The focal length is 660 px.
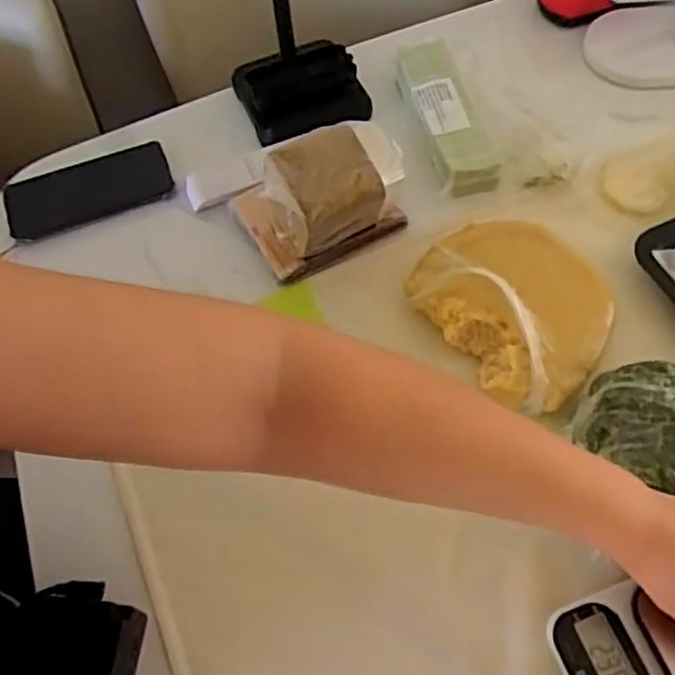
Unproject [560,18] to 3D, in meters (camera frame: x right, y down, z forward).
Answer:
(0.248, -0.353, 0.729)

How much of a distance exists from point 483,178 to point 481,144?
0.100 feet

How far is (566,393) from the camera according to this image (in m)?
0.503

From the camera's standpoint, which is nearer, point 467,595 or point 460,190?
point 467,595

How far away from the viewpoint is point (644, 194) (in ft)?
1.967

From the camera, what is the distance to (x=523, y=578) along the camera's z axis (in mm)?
449

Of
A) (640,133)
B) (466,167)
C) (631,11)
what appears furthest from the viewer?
(631,11)

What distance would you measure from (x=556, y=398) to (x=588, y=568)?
4.86 inches

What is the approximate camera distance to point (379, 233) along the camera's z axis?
1.984 ft

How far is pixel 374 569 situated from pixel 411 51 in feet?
1.658

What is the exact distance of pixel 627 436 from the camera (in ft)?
1.442

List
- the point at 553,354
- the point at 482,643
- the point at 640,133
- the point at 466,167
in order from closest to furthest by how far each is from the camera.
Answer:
1. the point at 482,643
2. the point at 553,354
3. the point at 466,167
4. the point at 640,133

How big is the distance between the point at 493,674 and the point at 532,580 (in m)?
0.066

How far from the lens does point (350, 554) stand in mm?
484

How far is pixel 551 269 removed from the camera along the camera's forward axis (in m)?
0.544

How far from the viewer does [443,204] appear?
615 millimetres

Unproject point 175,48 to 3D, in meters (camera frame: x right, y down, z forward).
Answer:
(-0.203, -0.362, 0.823)

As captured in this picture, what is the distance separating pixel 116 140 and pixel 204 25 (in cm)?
21.0

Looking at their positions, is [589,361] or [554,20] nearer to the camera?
[589,361]

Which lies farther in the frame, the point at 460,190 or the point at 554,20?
the point at 554,20

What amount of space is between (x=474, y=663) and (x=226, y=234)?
0.425 metres

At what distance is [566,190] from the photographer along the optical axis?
0.614 m

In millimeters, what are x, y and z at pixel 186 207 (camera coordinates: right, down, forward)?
(-146, -127, 638)
